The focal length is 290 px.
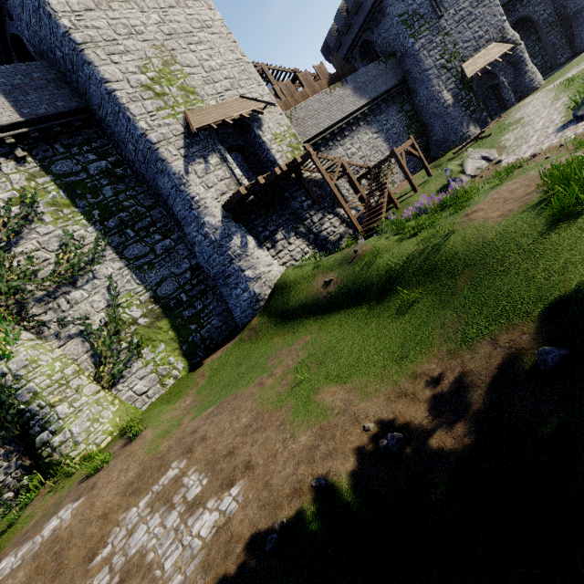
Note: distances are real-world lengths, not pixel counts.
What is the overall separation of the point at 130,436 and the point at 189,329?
6.09 m

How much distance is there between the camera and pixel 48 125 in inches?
547

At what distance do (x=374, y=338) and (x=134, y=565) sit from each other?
693 cm

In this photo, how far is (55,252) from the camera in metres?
13.4

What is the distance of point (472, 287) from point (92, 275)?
50.9 ft

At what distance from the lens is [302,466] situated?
5176mm

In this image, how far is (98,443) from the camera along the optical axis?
11711 millimetres

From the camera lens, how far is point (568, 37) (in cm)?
3166

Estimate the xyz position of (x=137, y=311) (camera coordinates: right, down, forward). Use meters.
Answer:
(-7.82, 0.99, 14.77)

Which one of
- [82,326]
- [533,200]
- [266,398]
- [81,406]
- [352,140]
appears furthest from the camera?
[352,140]

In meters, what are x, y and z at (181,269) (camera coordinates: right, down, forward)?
(-6.25, -1.26, 16.45)

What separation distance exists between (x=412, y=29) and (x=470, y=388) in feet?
107

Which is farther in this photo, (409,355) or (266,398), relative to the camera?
(266,398)

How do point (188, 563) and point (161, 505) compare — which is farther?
point (161, 505)

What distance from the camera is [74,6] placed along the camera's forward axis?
13.2m

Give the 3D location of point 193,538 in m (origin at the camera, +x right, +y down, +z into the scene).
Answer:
(-1.77, 4.44, 5.26)

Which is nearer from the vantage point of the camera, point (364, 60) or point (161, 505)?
point (161, 505)

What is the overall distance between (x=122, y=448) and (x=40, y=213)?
11.0 m

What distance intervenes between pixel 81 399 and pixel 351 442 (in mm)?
12070

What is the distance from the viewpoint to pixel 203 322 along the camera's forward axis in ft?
54.3

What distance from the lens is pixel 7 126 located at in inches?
509

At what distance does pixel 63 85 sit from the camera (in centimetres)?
1454

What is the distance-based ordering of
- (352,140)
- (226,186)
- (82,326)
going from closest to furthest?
(82,326) < (226,186) < (352,140)
